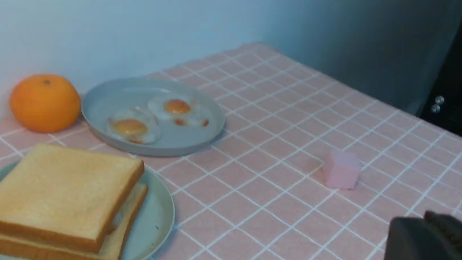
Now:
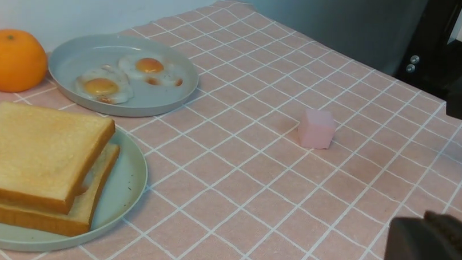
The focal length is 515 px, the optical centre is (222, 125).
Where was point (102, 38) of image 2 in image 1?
[131, 80]
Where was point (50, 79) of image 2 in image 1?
[82, 120]
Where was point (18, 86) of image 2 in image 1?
[52, 127]
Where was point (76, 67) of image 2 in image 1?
[107, 109]
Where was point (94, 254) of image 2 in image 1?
out of view
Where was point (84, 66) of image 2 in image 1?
[114, 107]
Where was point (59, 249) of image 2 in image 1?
out of view
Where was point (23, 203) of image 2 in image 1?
[55, 241]
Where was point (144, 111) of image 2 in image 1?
[172, 151]
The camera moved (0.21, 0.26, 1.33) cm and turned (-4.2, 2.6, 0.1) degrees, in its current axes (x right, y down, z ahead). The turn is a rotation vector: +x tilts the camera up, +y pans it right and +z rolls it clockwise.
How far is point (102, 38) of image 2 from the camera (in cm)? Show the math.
Match in image 1: (131, 80)
Lens distortion: small
Corrected for the turn = (131, 80) rotated by (4.2, -2.6, -0.1) degrees = (106, 41)
Shift in x = 106 − 102 = 4 px, too small to triangulate
Depth by eye ≈ 76.3 cm
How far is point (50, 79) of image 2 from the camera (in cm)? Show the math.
Match in image 1: (82, 120)
Lens distortion: small
Corrected for the turn = (82, 120) rotated by (4.2, -2.6, -0.1) degrees = (56, 82)
Shift in x = 56 − 50 = 6 px, too small to triangulate
Depth by eye ≈ 68.8 cm
